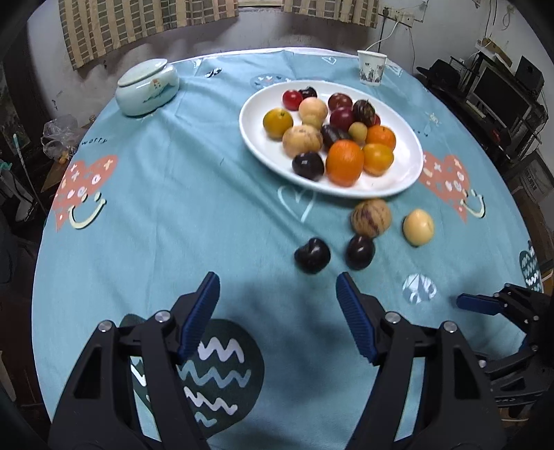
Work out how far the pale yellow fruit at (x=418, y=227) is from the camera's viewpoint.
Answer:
~18.4 centimeters
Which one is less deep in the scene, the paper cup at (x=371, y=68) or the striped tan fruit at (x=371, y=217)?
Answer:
the striped tan fruit
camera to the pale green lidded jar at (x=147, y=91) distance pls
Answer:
~27.2 centimeters
